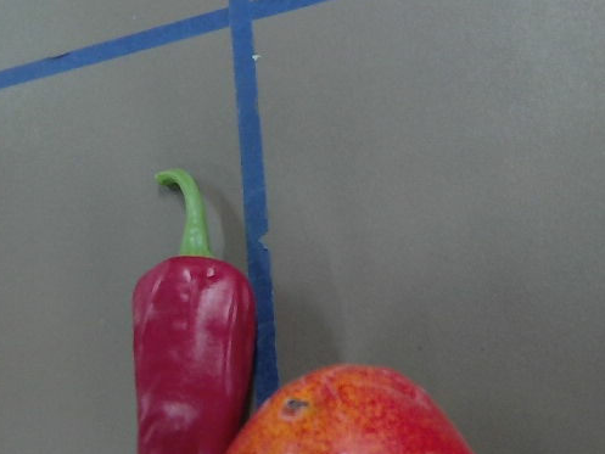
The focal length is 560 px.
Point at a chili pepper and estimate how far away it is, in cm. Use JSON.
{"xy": [192, 303], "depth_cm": 19.1}
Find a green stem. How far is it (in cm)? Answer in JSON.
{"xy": [196, 230], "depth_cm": 21.5}
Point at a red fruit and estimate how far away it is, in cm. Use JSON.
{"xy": [349, 440], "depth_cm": 13.3}
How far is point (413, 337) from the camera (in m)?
0.20
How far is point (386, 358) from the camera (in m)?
0.20
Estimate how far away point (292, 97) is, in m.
0.23
